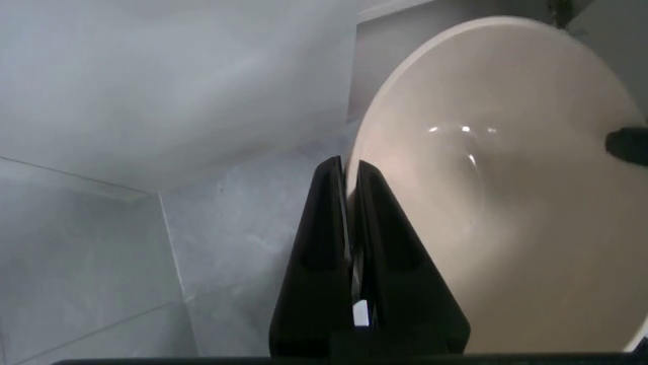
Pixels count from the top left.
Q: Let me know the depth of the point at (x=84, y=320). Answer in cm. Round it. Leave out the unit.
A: 43
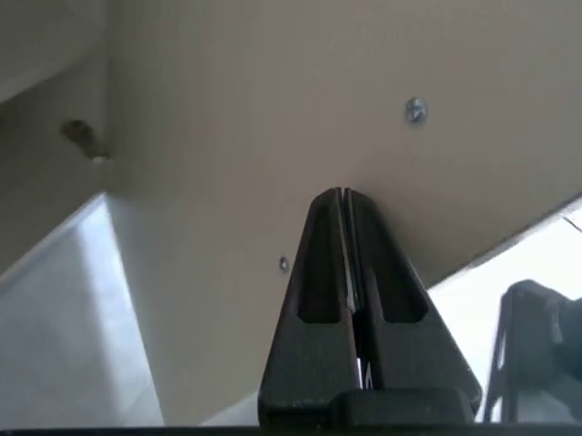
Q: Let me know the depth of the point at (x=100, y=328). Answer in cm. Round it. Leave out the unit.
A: 66
